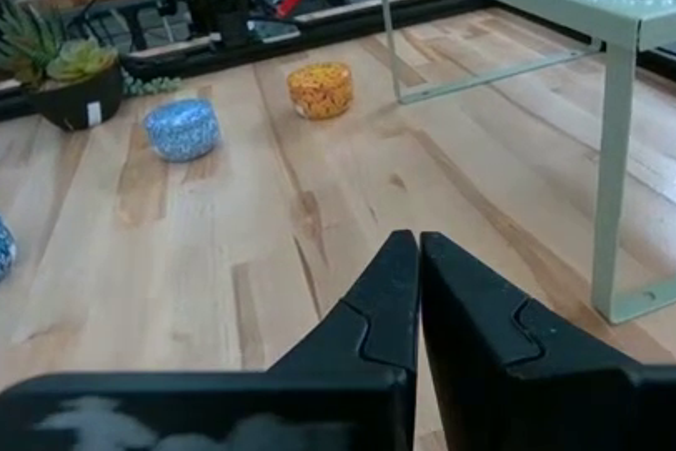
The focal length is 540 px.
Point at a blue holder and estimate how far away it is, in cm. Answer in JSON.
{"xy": [180, 122], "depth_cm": 46.6}
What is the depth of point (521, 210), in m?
0.35
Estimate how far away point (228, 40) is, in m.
0.70
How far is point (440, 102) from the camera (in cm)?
51.8
